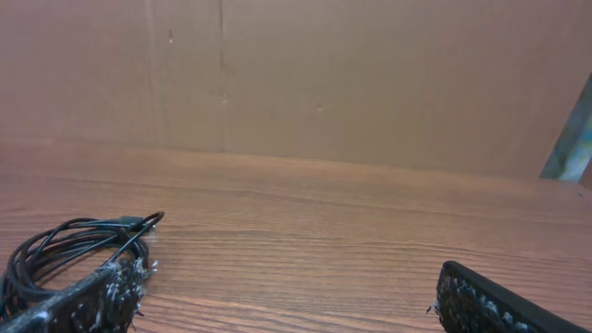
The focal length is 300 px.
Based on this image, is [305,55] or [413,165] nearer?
[305,55]

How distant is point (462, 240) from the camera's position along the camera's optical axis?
1.363ft

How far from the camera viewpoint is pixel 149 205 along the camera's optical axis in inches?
17.77

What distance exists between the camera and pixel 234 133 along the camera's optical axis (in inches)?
24.96

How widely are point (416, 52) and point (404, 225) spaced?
12.38 inches

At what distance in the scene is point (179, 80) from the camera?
1.962ft

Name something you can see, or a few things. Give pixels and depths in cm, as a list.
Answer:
- brown cardboard wall (371,83): 56.9 cm

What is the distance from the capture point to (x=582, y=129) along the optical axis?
573 millimetres

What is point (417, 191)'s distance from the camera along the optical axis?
21.24 inches

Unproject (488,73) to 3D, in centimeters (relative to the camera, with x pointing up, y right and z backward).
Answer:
(16.7, 35.7, -54.3)

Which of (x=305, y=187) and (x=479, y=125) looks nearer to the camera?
(x=305, y=187)

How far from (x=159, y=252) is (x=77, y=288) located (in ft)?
1.047

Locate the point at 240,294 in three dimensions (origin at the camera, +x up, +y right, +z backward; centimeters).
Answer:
(-13.6, -5.5, -31.3)

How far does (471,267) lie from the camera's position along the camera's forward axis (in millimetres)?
368

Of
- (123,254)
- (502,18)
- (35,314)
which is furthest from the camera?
(502,18)

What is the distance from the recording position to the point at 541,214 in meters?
0.492

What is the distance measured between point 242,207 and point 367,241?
19.0 centimetres

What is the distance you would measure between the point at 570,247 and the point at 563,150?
27.1cm
